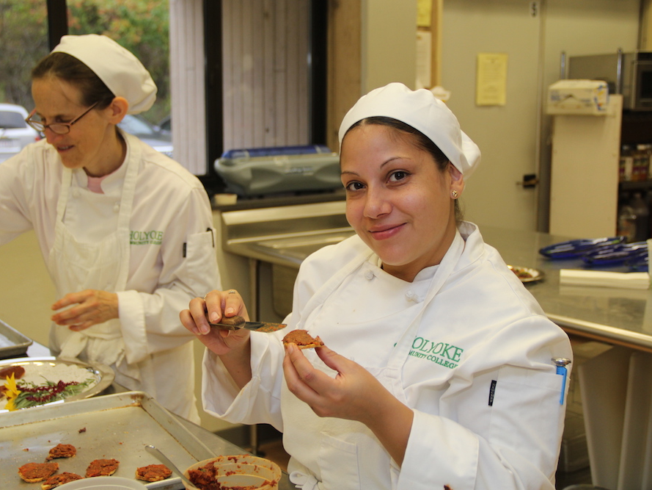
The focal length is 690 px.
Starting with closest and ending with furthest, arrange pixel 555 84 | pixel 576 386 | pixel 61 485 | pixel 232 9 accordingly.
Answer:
pixel 61 485 < pixel 576 386 < pixel 232 9 < pixel 555 84

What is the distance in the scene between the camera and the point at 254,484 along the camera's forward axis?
1.18 metres

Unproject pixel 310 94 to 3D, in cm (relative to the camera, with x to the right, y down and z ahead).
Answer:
(-9, -90, 409)

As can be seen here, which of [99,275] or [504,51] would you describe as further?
[504,51]

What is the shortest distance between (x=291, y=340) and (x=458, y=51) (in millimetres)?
3729

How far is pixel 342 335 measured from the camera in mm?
1385

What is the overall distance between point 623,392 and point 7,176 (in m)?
2.17

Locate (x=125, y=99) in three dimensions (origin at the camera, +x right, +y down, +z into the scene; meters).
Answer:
(-0.60, -0.43, 2.04)

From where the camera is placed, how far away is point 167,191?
6.75ft

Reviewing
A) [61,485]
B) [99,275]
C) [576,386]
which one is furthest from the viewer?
[576,386]

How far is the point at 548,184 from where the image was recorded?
5113mm

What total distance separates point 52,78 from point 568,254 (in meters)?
2.12

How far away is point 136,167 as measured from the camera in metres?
2.06

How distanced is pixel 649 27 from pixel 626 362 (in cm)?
398

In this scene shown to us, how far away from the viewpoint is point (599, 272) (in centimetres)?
255

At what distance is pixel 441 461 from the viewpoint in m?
1.09

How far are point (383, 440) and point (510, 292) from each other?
1.17 feet

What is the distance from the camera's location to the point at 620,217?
16.3 feet

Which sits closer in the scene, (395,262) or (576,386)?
(395,262)

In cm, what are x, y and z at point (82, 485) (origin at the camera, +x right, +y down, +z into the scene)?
(-39, 38, 110)

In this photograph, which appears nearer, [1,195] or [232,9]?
[1,195]

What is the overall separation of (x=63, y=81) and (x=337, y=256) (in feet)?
3.21

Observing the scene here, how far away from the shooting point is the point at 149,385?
6.89ft
